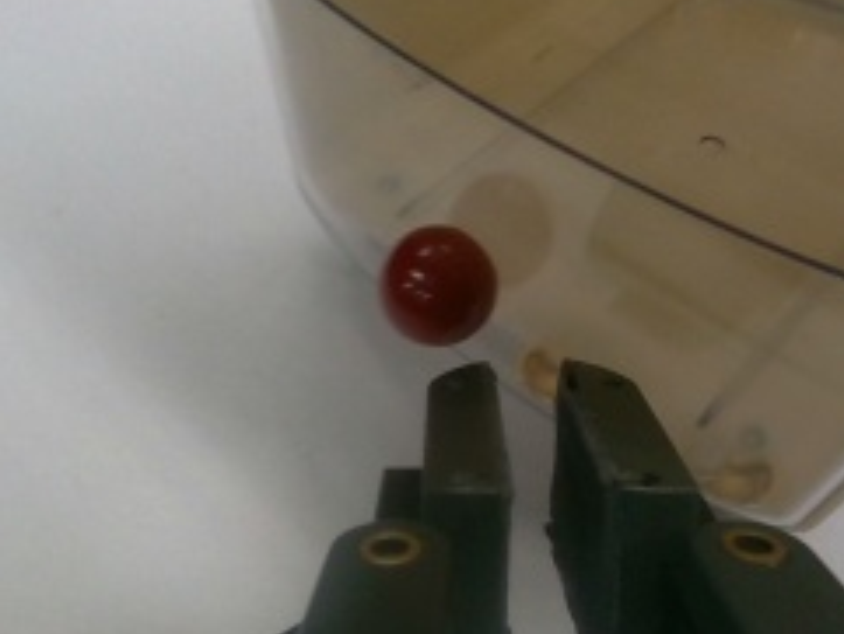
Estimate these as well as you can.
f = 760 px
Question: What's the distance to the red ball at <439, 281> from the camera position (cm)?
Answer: 10.4 cm

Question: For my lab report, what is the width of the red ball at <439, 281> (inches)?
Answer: 0.6 in

